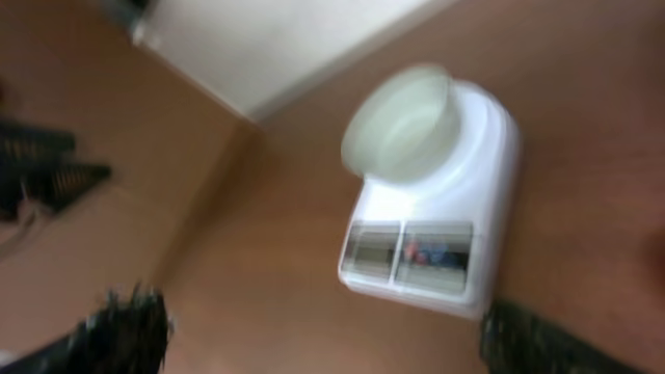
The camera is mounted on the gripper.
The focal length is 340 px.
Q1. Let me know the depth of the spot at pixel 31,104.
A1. 81.1 centimeters

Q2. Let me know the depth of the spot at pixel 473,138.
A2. 29.4 centimeters

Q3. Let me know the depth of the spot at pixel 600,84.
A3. 27.8 centimeters

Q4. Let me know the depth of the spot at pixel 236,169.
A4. 86.0 centimeters

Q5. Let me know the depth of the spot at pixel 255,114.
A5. 101.0 centimeters

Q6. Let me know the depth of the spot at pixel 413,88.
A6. 34.3 centimeters

